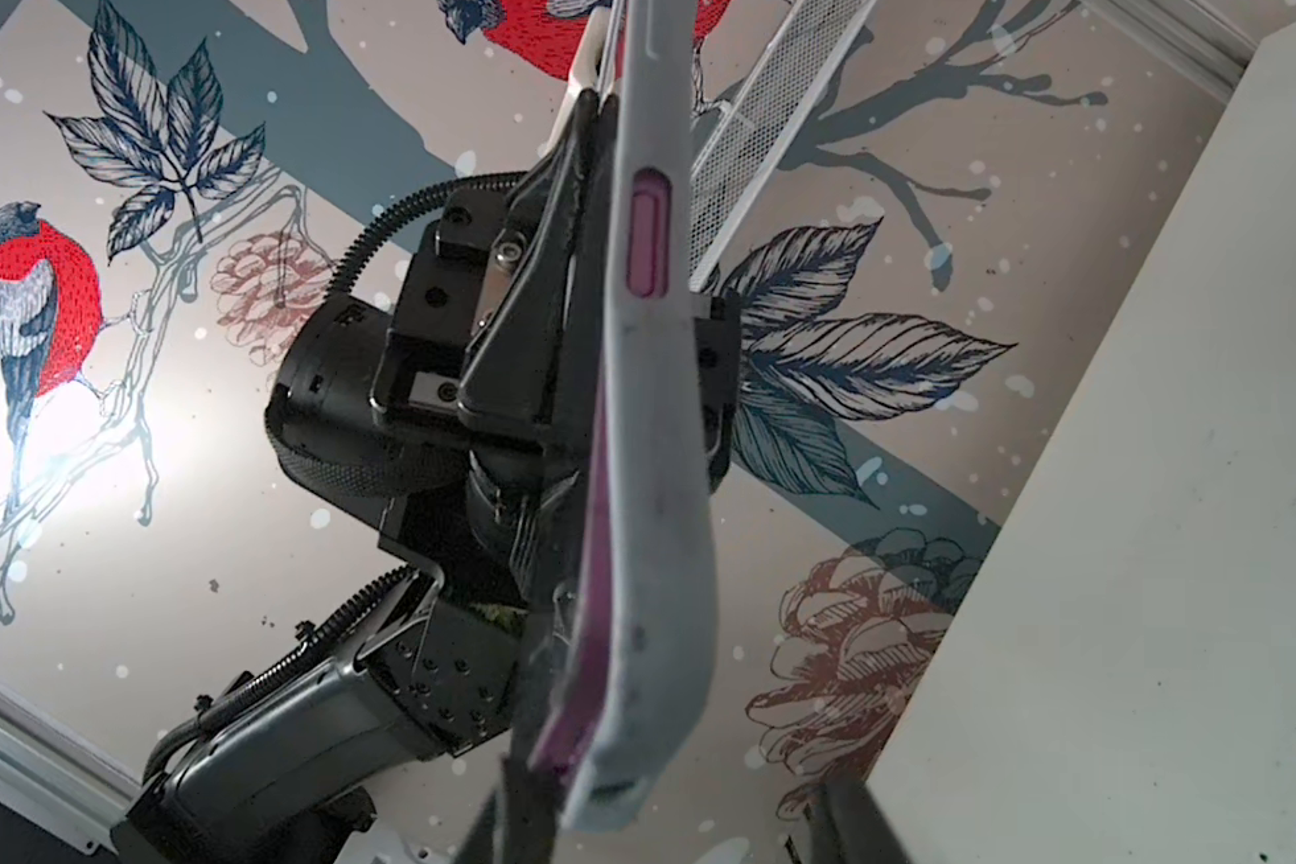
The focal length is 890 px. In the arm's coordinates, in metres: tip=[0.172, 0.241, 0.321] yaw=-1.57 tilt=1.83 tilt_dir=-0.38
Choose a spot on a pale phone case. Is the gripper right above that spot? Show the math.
Pale phone case: at (654, 488)
Going straight down, the gripper lands at: (665, 813)
Offset right in the image ≈ 0.025 m
Offset up in the image ≈ 0.002 m
Image right, in the arm's axes = (cos(yaw), sin(yaw)) = (cos(-1.57), sin(-1.57)) = (0.001, -1.000)
Image up, in the arm's axes = (-sin(yaw), cos(yaw)) = (1.000, 0.001)
Move = offset right * image right + offset up * image up = 0.025 * (0.001, -1.000) + 0.002 * (1.000, 0.001) = (0.002, -0.025) m
Goal = tip + move = (0.172, 0.241) + (0.002, -0.025) = (0.174, 0.216) m
Distance to move = sqrt(0.002^2 + (-0.025)^2) = 0.025 m
Lined up (within 0.02 m)? 0.025 >= 0.02, so no
